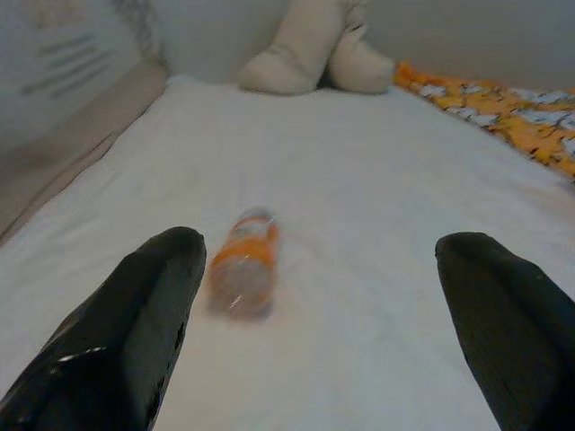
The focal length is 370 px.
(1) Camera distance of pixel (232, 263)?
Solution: approximately 30.6 cm
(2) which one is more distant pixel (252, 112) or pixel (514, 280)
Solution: pixel (252, 112)
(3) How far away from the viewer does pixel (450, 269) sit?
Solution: approximately 9.4 cm
